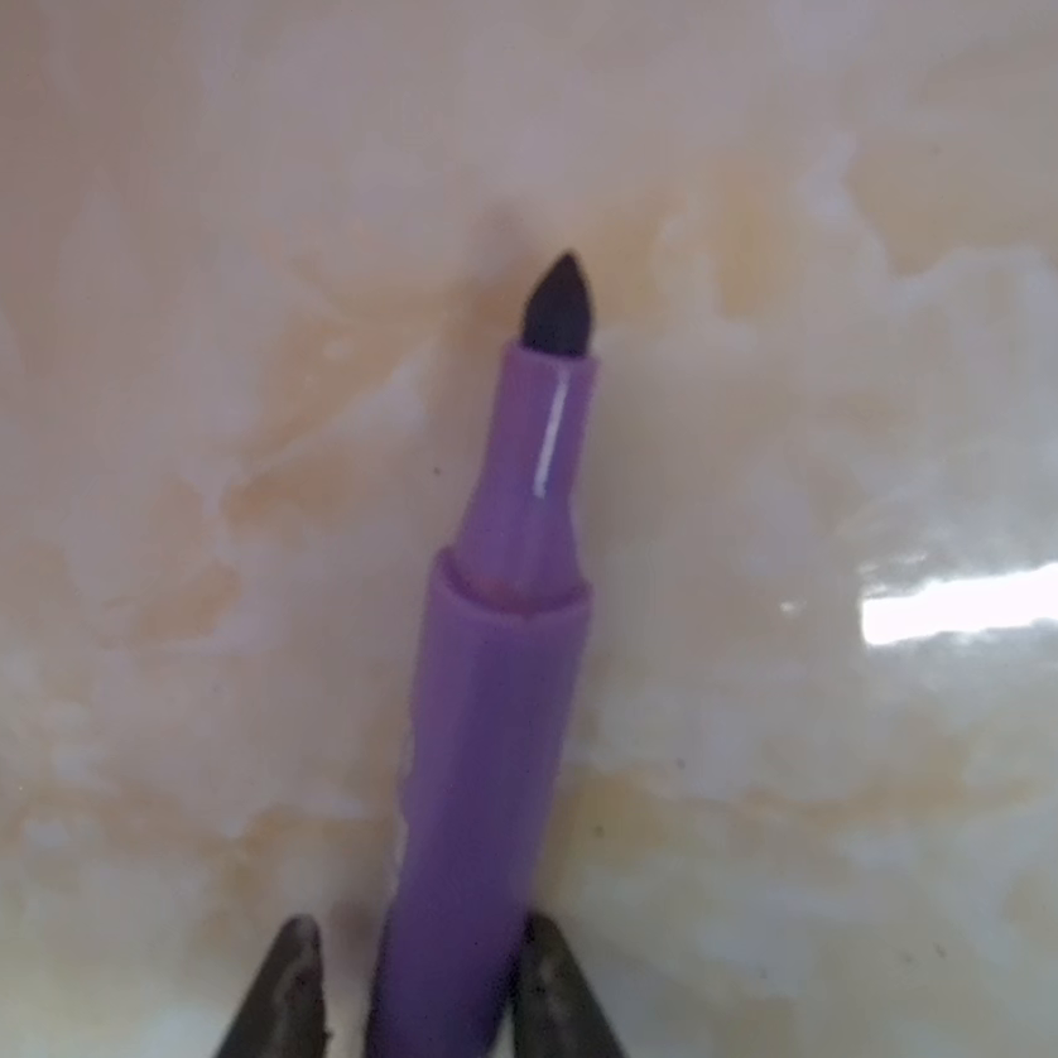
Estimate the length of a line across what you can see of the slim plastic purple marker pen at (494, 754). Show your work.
Real span ≈ 1.4 cm
Edges: (412, 741), (558, 764)
Apparent span = √((558 − 412)² + (764 − 741)²) = 148 px
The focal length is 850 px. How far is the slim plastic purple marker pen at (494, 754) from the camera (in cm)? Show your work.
Distance = focal length × real span / apparent span = 850 × 1.4 / 148 = 8.0 cm
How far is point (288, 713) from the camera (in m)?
0.093
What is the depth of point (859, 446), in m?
0.073
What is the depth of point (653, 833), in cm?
8.8
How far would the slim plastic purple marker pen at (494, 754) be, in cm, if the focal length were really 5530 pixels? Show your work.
Distance = focal length × real span / apparent span = 5530 × 1.4 / 148 = 52.3 cm
